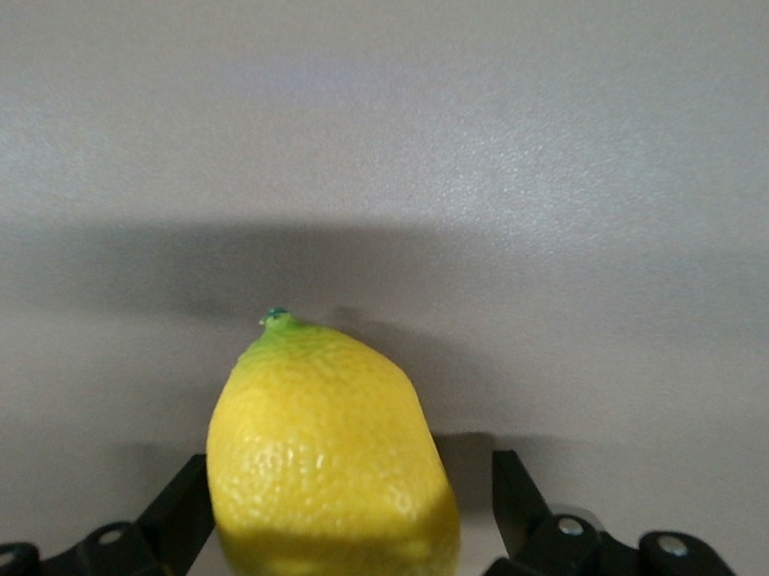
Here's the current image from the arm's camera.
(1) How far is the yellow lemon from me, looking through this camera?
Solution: That's 11 cm.
